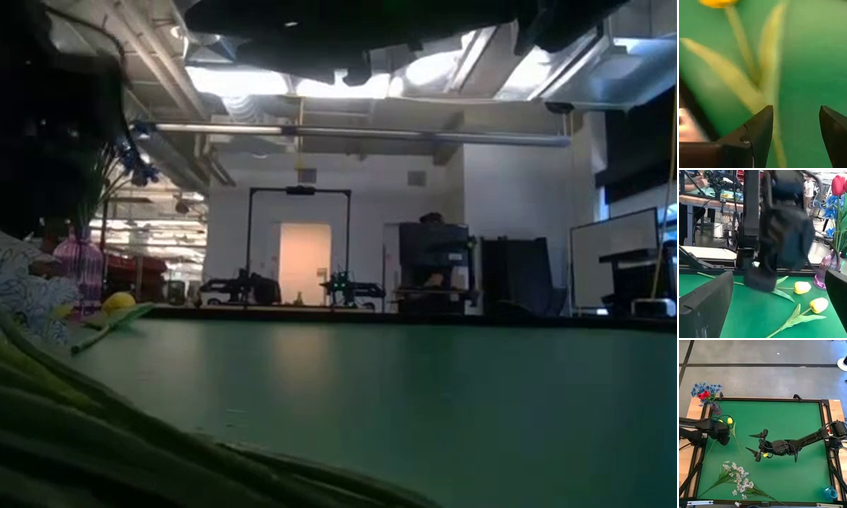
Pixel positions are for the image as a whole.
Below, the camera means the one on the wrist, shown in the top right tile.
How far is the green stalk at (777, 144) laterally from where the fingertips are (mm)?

10mm left.

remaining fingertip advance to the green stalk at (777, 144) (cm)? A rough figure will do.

About 2cm.

